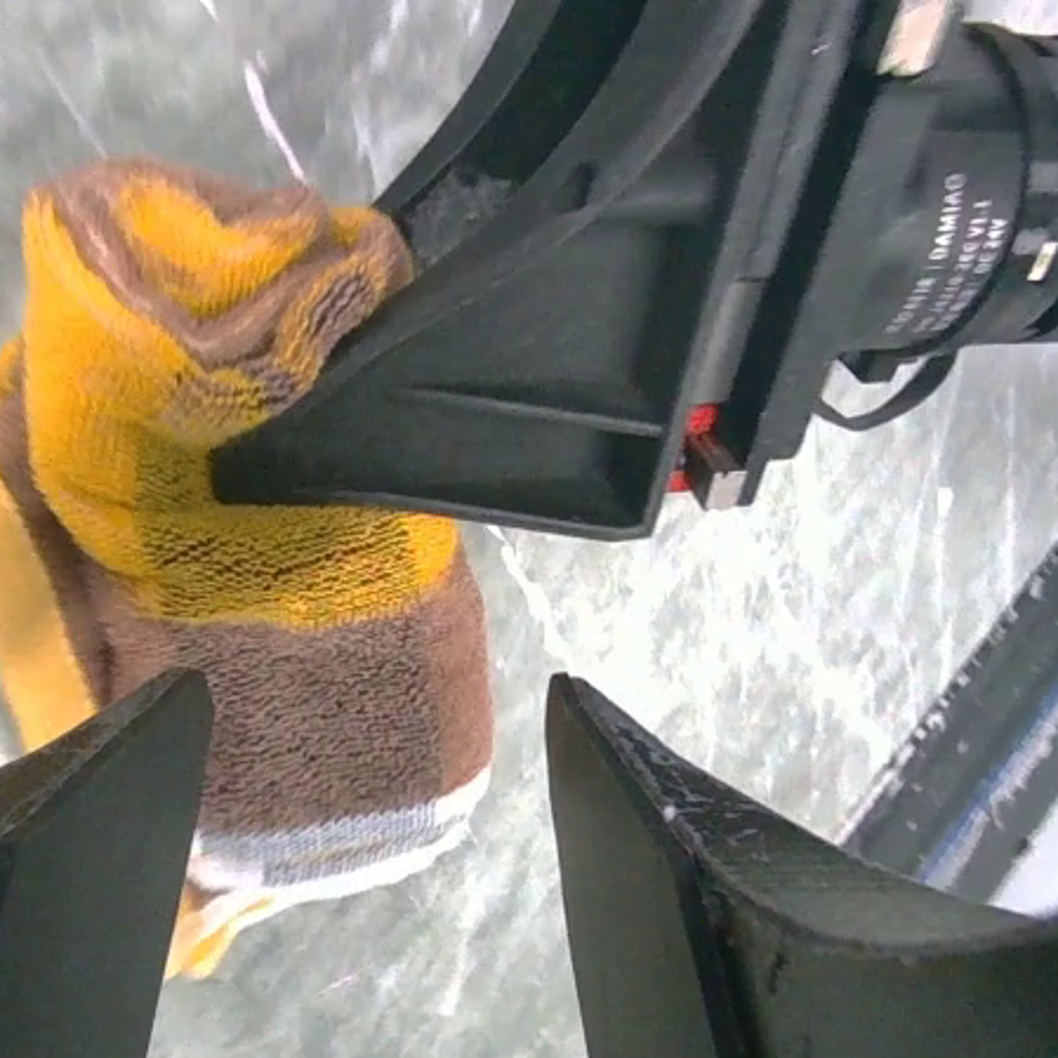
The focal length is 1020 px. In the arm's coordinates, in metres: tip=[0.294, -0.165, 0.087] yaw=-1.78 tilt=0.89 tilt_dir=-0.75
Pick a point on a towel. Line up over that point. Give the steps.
Towel: at (206, 281)
Spot straight below the gripper: (266, 640)
Offset right in the image ≈ -0.013 m
Offset up in the image ≈ 0.061 m
Image right, in the arm's axes = (cos(yaw), sin(yaw)) = (cos(-1.78), sin(-1.78)) = (-0.208, -0.978)
Image up, in the arm's axes = (-sin(yaw), cos(yaw)) = (0.978, -0.208)
Move = offset right * image right + offset up * image up = -0.013 * (-0.208, -0.978) + 0.061 * (0.978, -0.208) = (0.062, 0.000) m
Goal = tip + move = (0.294, -0.165) + (0.062, 0.000) = (0.356, -0.165) m
Distance to move = sqrt(0.062^2 + 0.000^2) = 0.062 m
Lined up already (within 0.02 m)? 0.062 >= 0.02, so no
